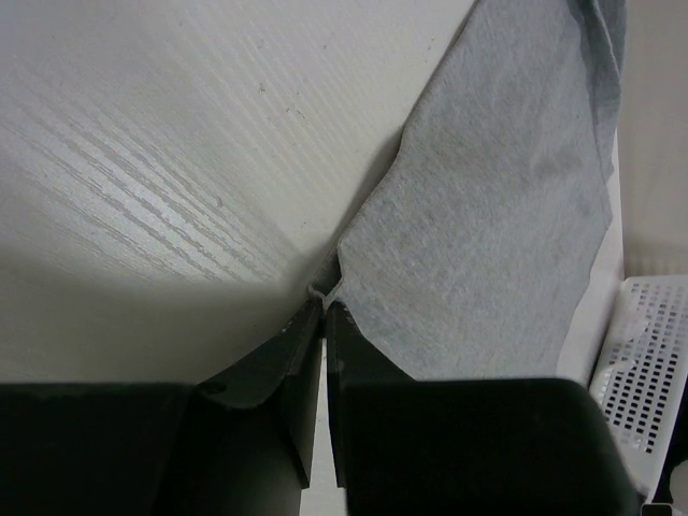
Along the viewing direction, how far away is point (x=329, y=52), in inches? 5.3 inches, roughly.
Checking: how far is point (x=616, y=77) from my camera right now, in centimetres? 33.5 centimetres or so.
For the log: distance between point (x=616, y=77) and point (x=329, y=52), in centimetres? That's roughly 31.4 centimetres.
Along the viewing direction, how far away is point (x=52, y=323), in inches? It's about 3.6 inches away.
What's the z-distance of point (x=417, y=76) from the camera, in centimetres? 17.3 centimetres or so.
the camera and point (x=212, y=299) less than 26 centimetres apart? yes
